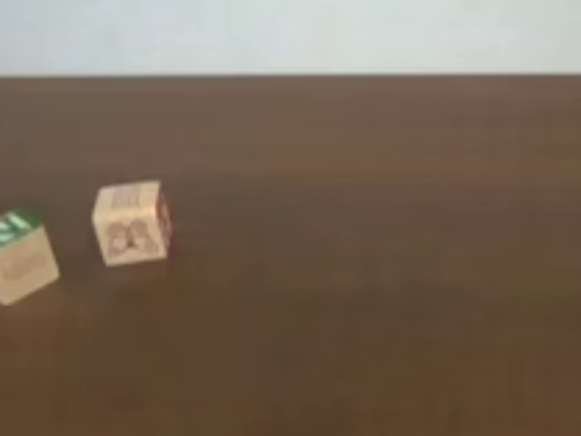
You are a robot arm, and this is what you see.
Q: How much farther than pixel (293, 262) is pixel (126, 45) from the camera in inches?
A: It's 9.2 inches deeper.
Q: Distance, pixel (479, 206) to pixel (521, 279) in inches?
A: ~2.8 inches
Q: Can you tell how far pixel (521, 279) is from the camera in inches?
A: The camera is 16.1 inches from pixel (521, 279).
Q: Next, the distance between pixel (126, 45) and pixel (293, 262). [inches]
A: Estimated: 11.9 inches.
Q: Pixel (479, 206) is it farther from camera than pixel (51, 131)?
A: No
